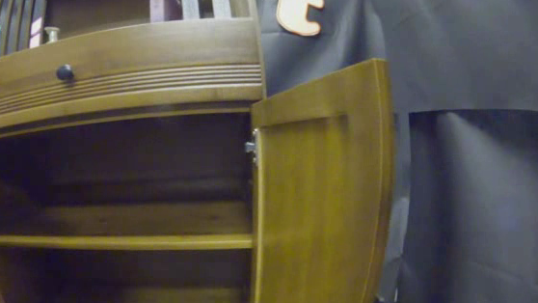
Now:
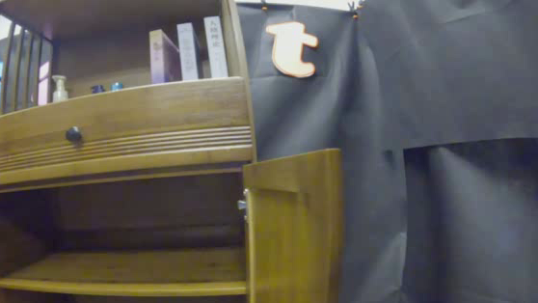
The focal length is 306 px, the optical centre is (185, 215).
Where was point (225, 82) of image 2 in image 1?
[231, 21]
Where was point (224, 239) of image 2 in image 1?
[225, 192]
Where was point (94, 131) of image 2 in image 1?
[87, 69]
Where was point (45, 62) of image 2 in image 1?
[38, 17]
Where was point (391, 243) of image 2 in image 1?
[395, 207]
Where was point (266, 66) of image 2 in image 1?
[270, 22]
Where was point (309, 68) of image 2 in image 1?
[315, 27]
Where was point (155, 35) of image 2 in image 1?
out of view
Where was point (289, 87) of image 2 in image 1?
[294, 44]
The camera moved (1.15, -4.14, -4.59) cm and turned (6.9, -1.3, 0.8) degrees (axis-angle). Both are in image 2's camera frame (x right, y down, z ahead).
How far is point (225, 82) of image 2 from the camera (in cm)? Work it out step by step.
In image 1: (231, 21)
Lens distortion: too large to triangulate
Estimated depth ≈ 45.2 cm
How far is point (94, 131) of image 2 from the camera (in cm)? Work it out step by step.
In image 1: (87, 69)
Lens distortion: too large to triangulate
Estimated depth ≈ 48.7 cm
